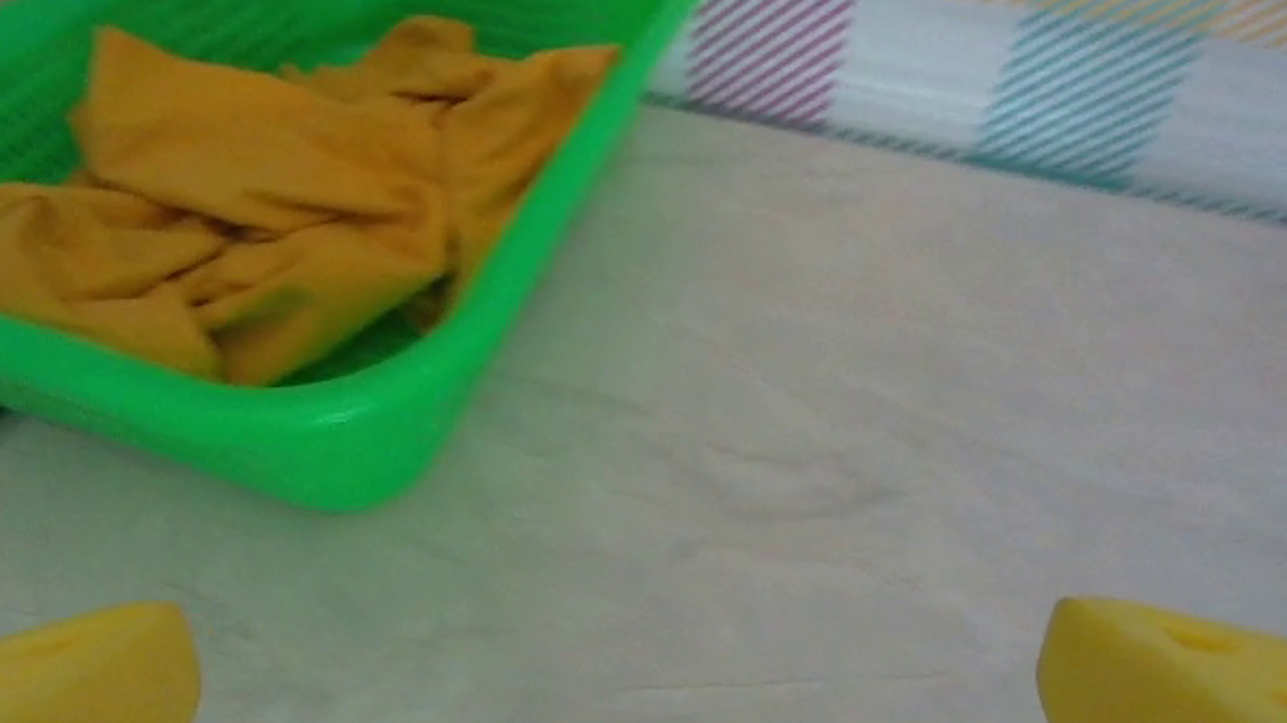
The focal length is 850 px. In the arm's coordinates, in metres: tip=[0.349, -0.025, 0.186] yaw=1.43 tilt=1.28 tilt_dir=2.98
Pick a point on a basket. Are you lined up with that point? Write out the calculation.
Basket: at (364, 444)
Where the gripper would land, going straight down: below the image
Gap right in the image: about -0.066 m
Gap up in the image: about 0.114 m
Image right, in the arm's axes = (cos(yaw), sin(yaw)) = (cos(1.43), sin(1.43)) = (0.140, 0.990)
Image up, in the arm's axes = (-sin(yaw), cos(yaw)) = (-0.990, 0.140)
Move = gap right * image right + gap up * image up = -0.066 * (0.140, 0.990) + 0.114 * (-0.990, 0.140) = (-0.122, -0.049) m
Target = tip + move = (0.349, -0.025) + (-0.122, -0.049) = (0.227, -0.074) m
Distance to move = sqrt((-0.122)^2 + (-0.049)^2) = 0.131 m
Lined up (within 0.02 m)? 0.131 >= 0.02, so no
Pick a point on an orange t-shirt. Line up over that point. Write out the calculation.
Orange t-shirt: at (257, 196)
Where the gripper would land, going straight down: below the image
Gap right in the image: about -0.135 m
Gap up in the image: about 0.240 m
Image right, in the arm's axes = (cos(yaw), sin(yaw)) = (cos(1.43), sin(1.43)) = (0.140, 0.990)
Image up, in the arm's axes = (-sin(yaw), cos(yaw)) = (-0.990, 0.140)
Move = gap right * image right + gap up * image up = -0.135 * (0.140, 0.990) + 0.240 * (-0.990, 0.140) = (-0.257, -0.100) m
Target = tip + move = (0.349, -0.025) + (-0.257, -0.100) = (0.092, -0.125) m
Distance to move = sqrt((-0.257)^2 + (-0.100)^2) = 0.276 m
Already lined up (within 0.02 m)? 0.276 >= 0.02, so no
